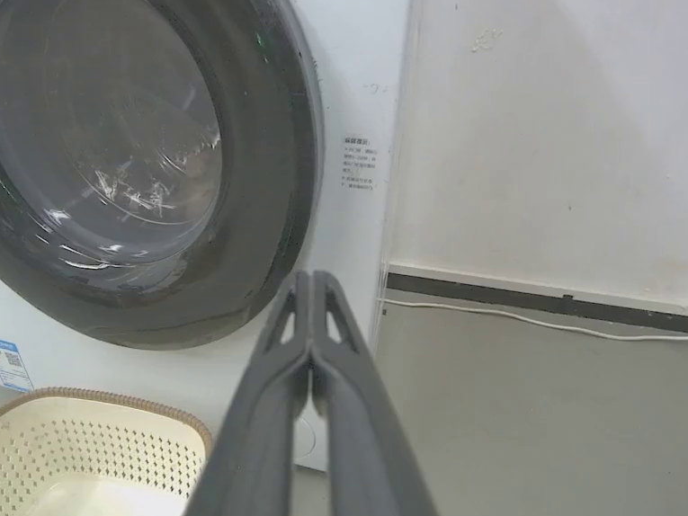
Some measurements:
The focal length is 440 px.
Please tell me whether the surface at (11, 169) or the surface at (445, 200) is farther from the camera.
The surface at (445, 200)
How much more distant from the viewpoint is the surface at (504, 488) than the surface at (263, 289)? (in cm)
23.9 centimeters
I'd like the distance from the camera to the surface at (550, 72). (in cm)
83.0 centimeters
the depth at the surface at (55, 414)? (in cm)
55.0 centimeters
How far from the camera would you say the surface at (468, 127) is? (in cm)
89.7 centimeters
